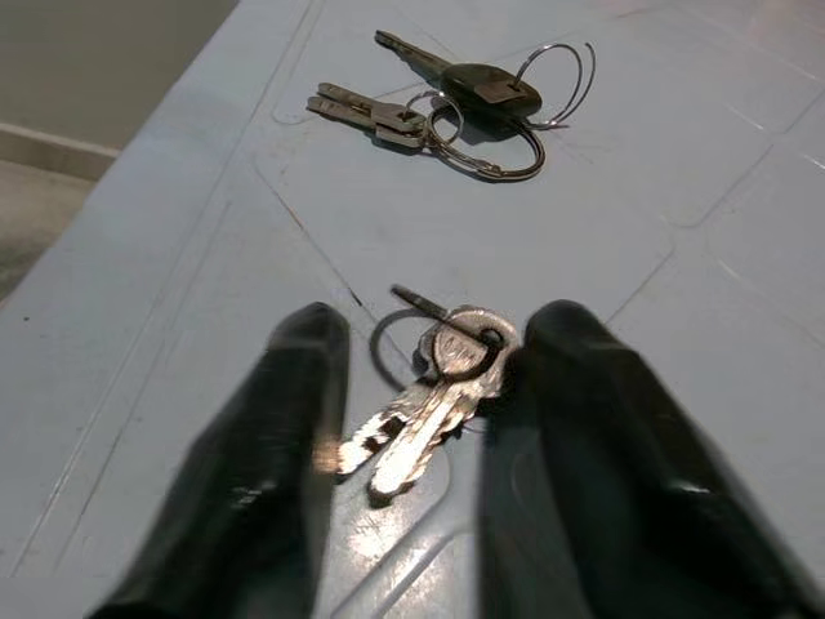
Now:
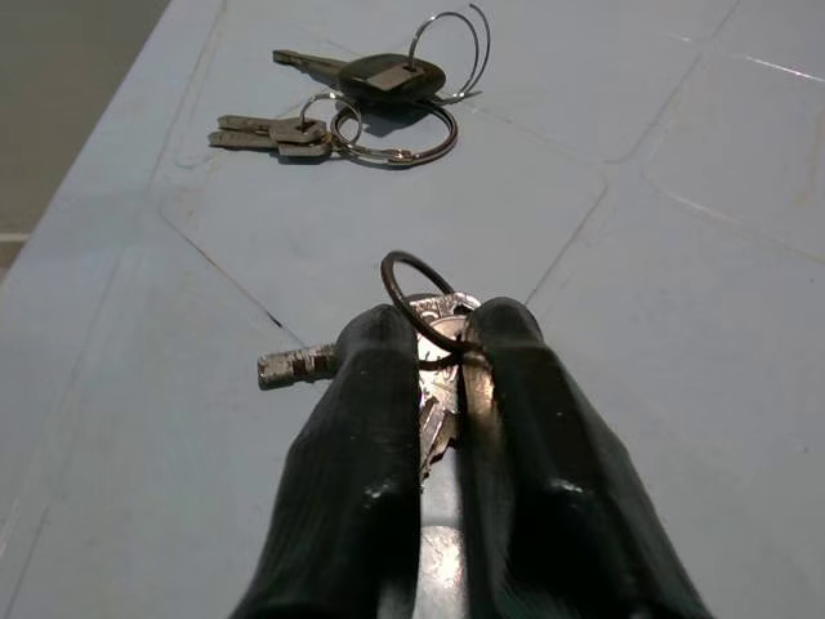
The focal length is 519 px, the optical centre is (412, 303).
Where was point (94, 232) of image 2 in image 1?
[187, 165]
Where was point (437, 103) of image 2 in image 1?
[527, 126]
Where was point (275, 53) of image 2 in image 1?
[378, 33]
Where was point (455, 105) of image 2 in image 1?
[543, 132]
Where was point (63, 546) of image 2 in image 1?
[137, 466]
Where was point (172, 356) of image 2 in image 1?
[254, 307]
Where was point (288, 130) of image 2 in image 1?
[390, 116]
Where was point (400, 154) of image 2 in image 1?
[490, 167]
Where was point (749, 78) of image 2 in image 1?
[813, 180]
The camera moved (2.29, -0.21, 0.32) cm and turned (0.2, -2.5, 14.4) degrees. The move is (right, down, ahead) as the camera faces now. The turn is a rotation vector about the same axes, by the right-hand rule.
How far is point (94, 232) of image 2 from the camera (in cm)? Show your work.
Same point in image 1: (187, 165)
Lens distortion: small
Corrected for the turn = (187, 165) rotated by (-0.2, 2.5, -14.4) degrees = (187, 226)
Disparity in x = 187 - 94 = 93 px
Pixels from centre = 187 - 412 = -225 px
Depth = (focal length * move right - pixels from centre * move ahead) / disparity = (519 * 2.29 - (-225) * 0.32) / 93 = (1188.51 - (-72)) / 93 = 1260.51 / 93 = 13.6 cm
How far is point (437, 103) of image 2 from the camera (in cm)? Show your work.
Same point in image 1: (527, 126)
Lens distortion: small
Corrected for the turn = (527, 126) rotated by (-0.2, 2.5, -14.4) degrees = (503, 100)
Disparity in x = 503 - 437 = 66 px
Pixels from centre = 503 - 412 = 91 px
Depth = (focal length * move right - pixels from centre * move ahead) / disparity = (519 * 2.29 - 91 * 0.32) / 66 = (1188.51 - 29.12) / 66 = 1159.39 / 66 = 17.6 cm
